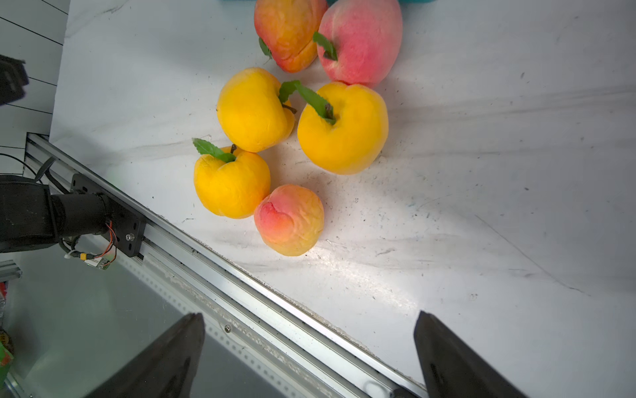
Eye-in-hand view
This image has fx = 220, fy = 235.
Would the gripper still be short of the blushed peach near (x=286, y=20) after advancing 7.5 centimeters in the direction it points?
Yes.
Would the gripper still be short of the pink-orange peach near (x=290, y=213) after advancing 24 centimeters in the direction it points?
No.
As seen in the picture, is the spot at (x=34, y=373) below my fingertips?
Yes.
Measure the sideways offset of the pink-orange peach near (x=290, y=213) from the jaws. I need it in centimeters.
Left by 1.9 centimeters.
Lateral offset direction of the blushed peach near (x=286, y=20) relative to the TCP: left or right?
Left.
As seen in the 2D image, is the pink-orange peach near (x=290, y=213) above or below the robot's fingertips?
Above.
